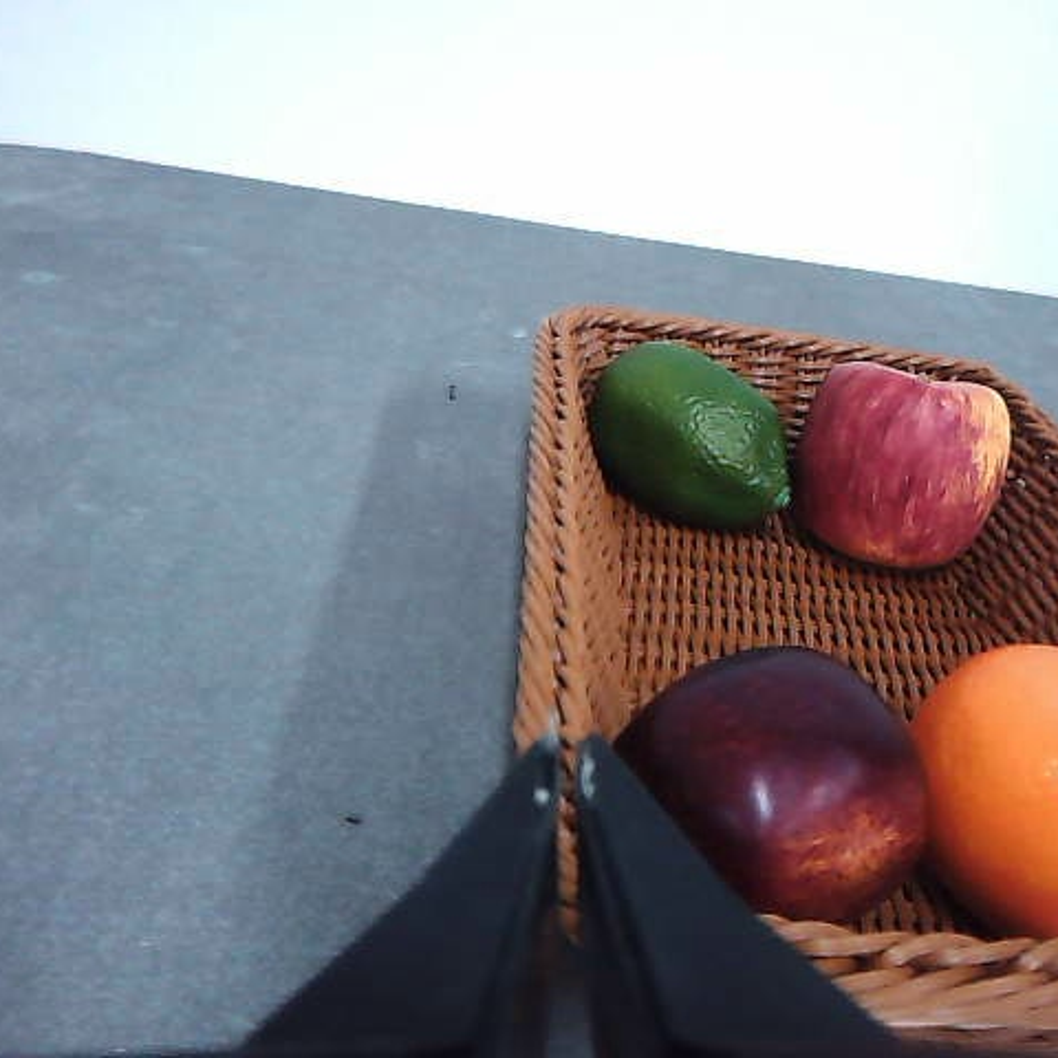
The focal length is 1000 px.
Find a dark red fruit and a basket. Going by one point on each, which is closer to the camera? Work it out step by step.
Dark red fruit: pixel (783, 779), depth ~ 19.8 cm
Basket: pixel (662, 591), depth ~ 33.9 cm
Compare the depths: 19.8 < 33.9
Closer: dark red fruit
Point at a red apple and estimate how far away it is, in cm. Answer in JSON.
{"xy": [904, 461], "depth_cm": 33.2}
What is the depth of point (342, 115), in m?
0.662
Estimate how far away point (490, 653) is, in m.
0.317
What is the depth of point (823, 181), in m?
0.694
